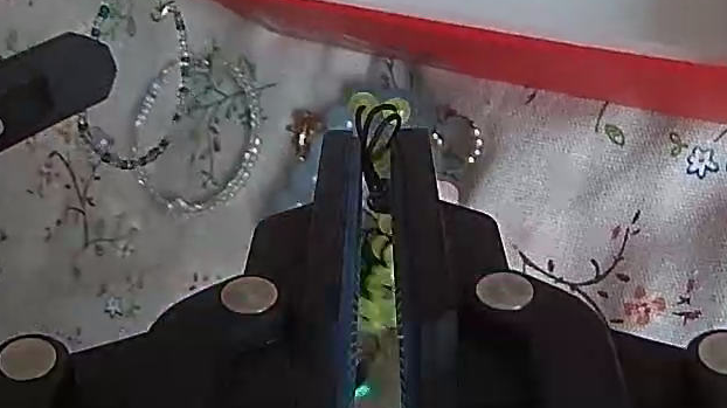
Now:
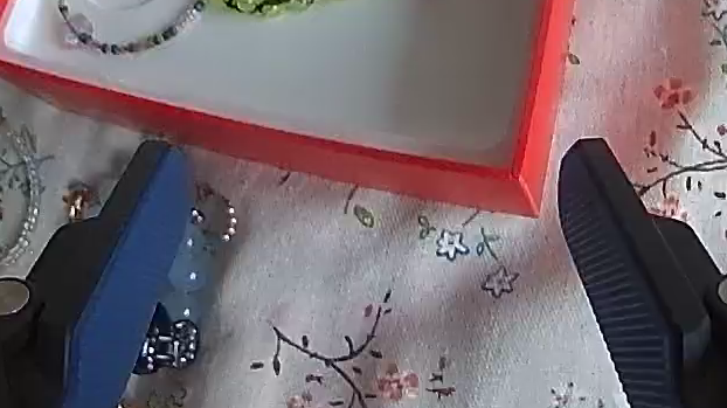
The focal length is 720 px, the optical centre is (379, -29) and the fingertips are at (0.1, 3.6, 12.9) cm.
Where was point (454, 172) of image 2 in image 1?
[725, 77]
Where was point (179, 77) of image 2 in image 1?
out of view
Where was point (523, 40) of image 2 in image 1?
out of view
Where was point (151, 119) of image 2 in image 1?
[390, 38]
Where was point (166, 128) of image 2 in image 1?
[405, 48]
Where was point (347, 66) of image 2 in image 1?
out of view
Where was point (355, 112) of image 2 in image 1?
[615, 21]
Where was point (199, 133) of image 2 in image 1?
[443, 51]
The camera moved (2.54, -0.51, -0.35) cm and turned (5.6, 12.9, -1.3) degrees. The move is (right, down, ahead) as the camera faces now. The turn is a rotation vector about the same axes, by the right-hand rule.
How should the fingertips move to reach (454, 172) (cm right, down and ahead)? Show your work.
Same point in image 1: (725, 77)
Lens distortion: too large to triangulate
Estimated depth ≈ 14.3 cm
Right of the camera = (x − centre x) × depth / focal length = (454 − 379) × 14.3 / 720 = 1.5 cm
Down from the camera = (y − centre y) × depth / focal length = (172 − (-29)) × 14.3 / 720 = 4.0 cm
Offset = (right, down, depth) − fingertips = (1.5, 4.0, 14.3) − (0.1, 3.6, 12.9) = (1.4, 0.4, 1.4) cm
Would closing now pinch that exact spot? maybe
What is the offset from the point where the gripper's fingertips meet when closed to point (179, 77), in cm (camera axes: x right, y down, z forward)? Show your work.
Same point in image 1: out of view, so can't triangulate
Estimated depth ≈ 19.8 cm
Right of the camera ≈ -5.7 cm
Down from the camera ≈ 3.0 cm
Offset = (right, down, depth) − fingertips = (-5.7, 3.0, 19.8) − (0.1, 3.6, 12.9) = (-5.8, -0.6, 6.9) cm
Would closing now pinch that exact spot? no
